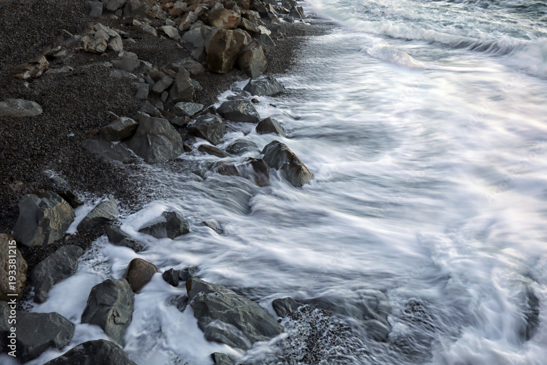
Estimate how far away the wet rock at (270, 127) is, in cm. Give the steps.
Endpoints: (255, 128), (284, 132)
Physical size ≈ 36.3 cm
Apparent size = √((284 − 255)² + (132 − 128)²) = 29 px
Focal length ≈ 360 px
Depth = focal length × physical size / apparent size = 360 × 36.3 / 29 = 450.6 cm
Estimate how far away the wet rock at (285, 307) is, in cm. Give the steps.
Endpoints: (278, 316), (300, 303)
Physical size ≈ 17.1 cm
Apparent size = √((300 − 278)² + (316 − 303)²) = 26 px
Depth = focal length × physical size / apparent size = 360 × 17.1 / 26 = 236.8 cm
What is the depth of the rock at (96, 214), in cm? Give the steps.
Endpoints: (78, 231), (115, 199)
Physical size ≈ 39.1 cm
Apparent size = √((115 − 78)² + (231 − 199)²) = 49 px
Depth = focal length × physical size / apparent size = 360 × 39.1 / 49 = 287.3 cm
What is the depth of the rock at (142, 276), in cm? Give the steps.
Endpoints: (153, 264), (132, 290)
Physical size ≈ 23.2 cm
Apparent size = √((153 − 132)² + (290 − 264)²) = 33 px
Depth = focal length × physical size / apparent size = 360 × 23.2 / 33 = 253.1 cm
